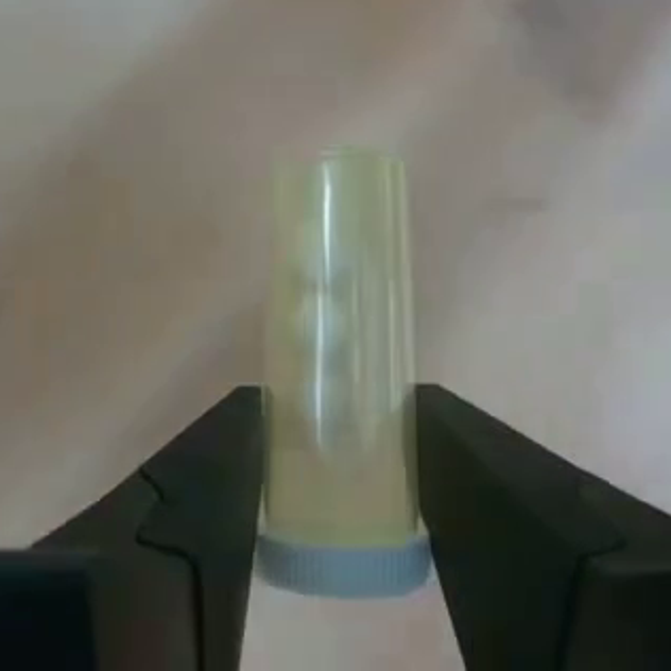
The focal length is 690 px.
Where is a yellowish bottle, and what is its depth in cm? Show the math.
Location: (342, 540)
Edges: (343, 147), (343, 595)
Apparent size = 595 - 147 = 448 px
True size ≈ 7.3 cm
Depth = focal length · true size / apparent size = 690 · 7.3 / 448 = 11.2 cm
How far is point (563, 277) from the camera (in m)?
0.153
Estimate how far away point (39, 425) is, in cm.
12.9
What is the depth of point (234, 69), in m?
0.132
